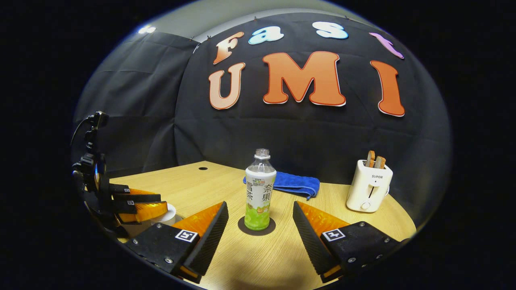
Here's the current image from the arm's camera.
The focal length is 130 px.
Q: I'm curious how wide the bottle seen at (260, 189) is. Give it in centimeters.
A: About 4.5 cm
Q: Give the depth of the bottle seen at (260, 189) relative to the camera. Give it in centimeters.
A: About 20.9 cm
